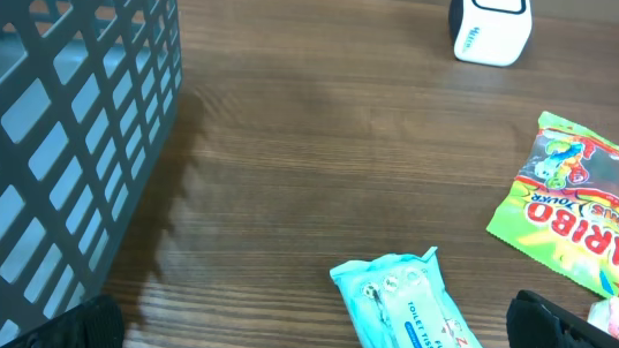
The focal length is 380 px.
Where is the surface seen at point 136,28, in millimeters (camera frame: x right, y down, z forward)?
(-111, -94, 243)

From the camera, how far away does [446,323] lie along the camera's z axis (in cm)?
24.1

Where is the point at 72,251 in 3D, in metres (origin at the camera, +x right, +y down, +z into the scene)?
(-0.124, 0.041, 0.196)

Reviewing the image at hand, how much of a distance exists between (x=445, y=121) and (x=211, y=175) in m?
0.261

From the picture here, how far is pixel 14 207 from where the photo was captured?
6.08 inches

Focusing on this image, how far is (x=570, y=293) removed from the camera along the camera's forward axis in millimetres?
295

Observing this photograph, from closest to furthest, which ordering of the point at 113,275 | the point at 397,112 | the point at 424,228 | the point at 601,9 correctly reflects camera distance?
1. the point at 113,275
2. the point at 424,228
3. the point at 397,112
4. the point at 601,9

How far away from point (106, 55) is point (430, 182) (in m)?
0.284

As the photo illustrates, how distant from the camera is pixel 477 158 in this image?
1.268 ft

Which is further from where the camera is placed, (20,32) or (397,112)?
(397,112)

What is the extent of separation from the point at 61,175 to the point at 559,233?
0.365 metres

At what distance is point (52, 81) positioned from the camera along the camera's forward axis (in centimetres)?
15.6

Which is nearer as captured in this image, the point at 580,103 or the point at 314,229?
the point at 314,229

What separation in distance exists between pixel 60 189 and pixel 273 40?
37.4 centimetres

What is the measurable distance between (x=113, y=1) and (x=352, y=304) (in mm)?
231

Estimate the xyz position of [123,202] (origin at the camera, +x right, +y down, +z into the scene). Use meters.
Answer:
(-0.128, 0.020, 0.260)

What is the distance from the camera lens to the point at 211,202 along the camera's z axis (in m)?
0.324

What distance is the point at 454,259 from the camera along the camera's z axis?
30.6cm

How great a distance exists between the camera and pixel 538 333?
0.078 metres

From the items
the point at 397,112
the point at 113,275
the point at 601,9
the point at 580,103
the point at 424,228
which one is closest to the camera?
the point at 113,275

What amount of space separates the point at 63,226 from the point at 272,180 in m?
0.185

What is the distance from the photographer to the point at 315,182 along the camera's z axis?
34.8 centimetres

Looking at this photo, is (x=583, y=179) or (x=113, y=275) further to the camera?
(x=583, y=179)
